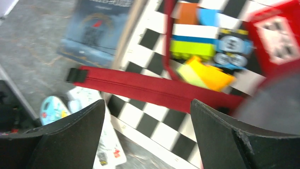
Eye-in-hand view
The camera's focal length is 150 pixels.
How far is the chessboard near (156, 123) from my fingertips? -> 14.1 centimeters
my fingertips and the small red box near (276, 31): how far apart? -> 24.9 centimeters
